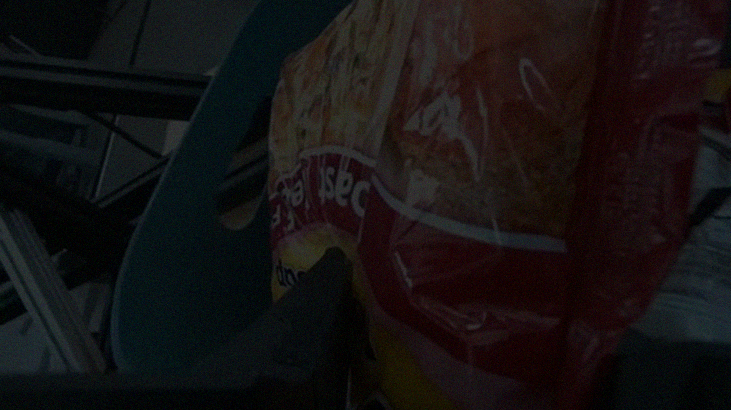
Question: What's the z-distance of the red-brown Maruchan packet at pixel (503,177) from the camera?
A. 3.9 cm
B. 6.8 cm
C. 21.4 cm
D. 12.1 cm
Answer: B

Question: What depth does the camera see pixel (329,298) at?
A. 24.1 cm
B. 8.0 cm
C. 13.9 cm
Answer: B

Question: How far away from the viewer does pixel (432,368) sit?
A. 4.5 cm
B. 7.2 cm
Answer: B

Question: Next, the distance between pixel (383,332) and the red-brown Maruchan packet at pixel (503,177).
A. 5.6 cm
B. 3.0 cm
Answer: B

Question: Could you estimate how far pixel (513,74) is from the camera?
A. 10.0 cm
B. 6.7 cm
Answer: B

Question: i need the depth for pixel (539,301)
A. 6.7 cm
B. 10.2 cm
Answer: A

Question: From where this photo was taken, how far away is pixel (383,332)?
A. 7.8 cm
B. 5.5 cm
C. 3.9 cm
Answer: A

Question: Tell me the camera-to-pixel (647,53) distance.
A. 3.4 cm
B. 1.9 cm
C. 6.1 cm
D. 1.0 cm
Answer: C

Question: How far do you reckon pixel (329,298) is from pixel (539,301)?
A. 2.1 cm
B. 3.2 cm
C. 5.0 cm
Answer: B

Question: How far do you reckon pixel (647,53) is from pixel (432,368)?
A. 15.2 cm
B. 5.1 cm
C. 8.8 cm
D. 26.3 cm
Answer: B

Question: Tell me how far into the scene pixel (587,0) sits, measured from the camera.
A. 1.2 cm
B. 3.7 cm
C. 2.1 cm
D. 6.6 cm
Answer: D

